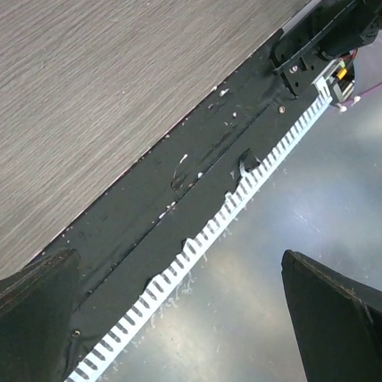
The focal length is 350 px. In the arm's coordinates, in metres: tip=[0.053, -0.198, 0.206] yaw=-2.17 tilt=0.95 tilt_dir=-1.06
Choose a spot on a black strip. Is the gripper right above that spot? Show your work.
Black strip: pixel (170, 189)
Going straight down, the gripper lands at: (67, 222)
Gap right in the picture: about 0.106 m
Gap up in the picture: about 0.030 m
Picture right, in the arm's axes = (cos(yaw), sin(yaw)) = (cos(-2.17), sin(-2.17)) = (-0.564, -0.826)
Picture up, in the arm's axes = (-sin(yaw), cos(yaw)) = (0.826, -0.564)
Move = gap right * picture right + gap up * picture up = 0.106 * (-0.564, -0.826) + 0.030 * (0.826, -0.564) = (-0.035, -0.104) m
Target = tip + move = (0.053, -0.198) + (-0.035, -0.104) = (0.018, -0.302) m
Length of the move = sqrt((-0.035)^2 + (-0.104)^2) = 0.110 m
Lined up (within 0.02 m)? 0.110 >= 0.02, so no
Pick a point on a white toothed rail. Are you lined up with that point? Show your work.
White toothed rail: pixel (196, 243)
Going straight down, the gripper lands at: (67, 222)
Gap right in the picture: about 0.140 m
Gap up in the picture: about -0.029 m
Picture right, in the arm's axes = (cos(yaw), sin(yaw)) = (cos(-2.17), sin(-2.17)) = (-0.564, -0.826)
Picture up, in the arm's axes = (-sin(yaw), cos(yaw)) = (0.826, -0.564)
Move = gap right * picture right + gap up * picture up = 0.140 * (-0.564, -0.826) + (-0.029) * (0.826, -0.564) = (-0.103, -0.099) m
Target = tip + move = (0.053, -0.198) + (-0.103, -0.099) = (-0.050, -0.297) m
Length of the move = sqrt((-0.103)^2 + (-0.099)^2) = 0.143 m
Lined up (within 0.02 m)? 0.143 >= 0.02, so no
